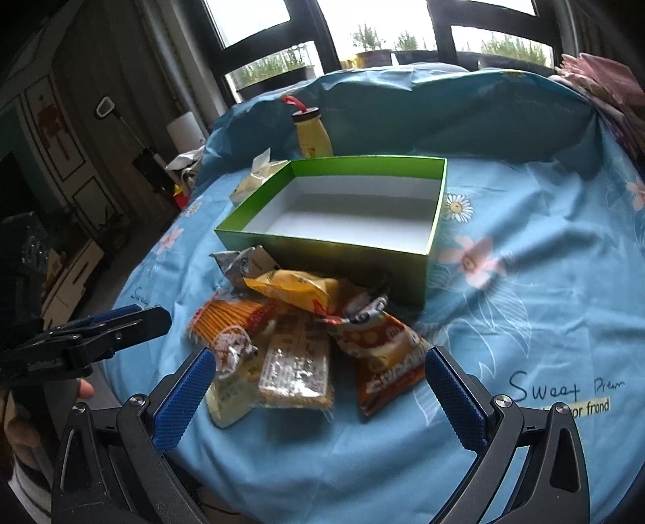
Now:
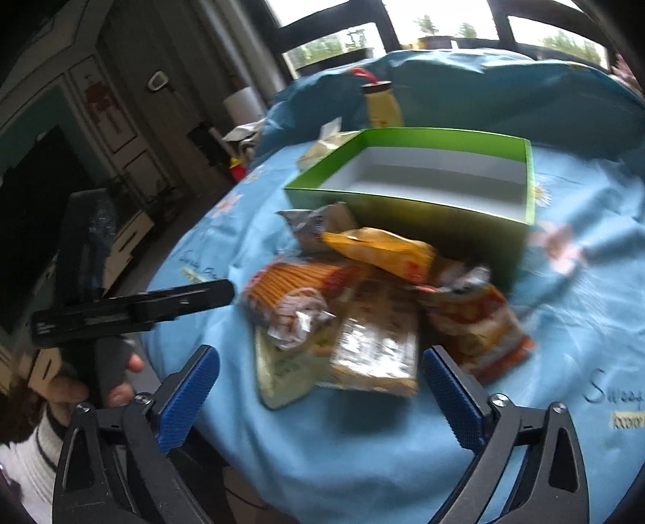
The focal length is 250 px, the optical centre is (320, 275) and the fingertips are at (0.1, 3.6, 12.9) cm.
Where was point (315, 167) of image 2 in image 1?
[245, 203]
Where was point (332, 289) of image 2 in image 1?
[254, 326]
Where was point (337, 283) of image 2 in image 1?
[257, 321]
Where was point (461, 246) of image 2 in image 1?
[373, 274]
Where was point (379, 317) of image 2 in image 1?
[297, 346]
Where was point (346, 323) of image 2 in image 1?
[270, 353]
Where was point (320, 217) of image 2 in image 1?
[245, 259]
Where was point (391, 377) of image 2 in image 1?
[307, 396]
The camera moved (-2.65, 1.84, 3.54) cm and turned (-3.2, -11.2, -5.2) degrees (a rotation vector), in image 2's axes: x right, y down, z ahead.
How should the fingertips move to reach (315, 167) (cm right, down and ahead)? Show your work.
In image 1: (245, 203)
Lens distortion: too large to triangulate
Depth by eye: about 32.0 cm
Right of the camera: about -0.6 cm
Down from the camera: about -15.0 cm
Offset = (right, down, depth) - fingertips = (-0.6, -15.0, 32.0) - (0.1, 3.6, 12.9) = (-0.7, -18.6, 19.1) cm
Between the fingers? no
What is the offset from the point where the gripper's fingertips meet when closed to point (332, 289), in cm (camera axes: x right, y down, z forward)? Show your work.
In image 1: (254, 326)
Lens distortion: too large to triangulate
Depth by eye: about 18.2 cm
Right of the camera = (x - centre x) * depth / focal length = (332 - 320) * 18.2 / 250 = 0.9 cm
Down from the camera = (y - centre y) * depth / focal length = (289 - 275) * 18.2 / 250 = 1.0 cm
Offset = (right, down, depth) - fingertips = (0.9, 1.0, 18.2) - (0.1, 3.6, 12.9) = (0.8, -2.6, 5.3) cm
Between the fingers? no
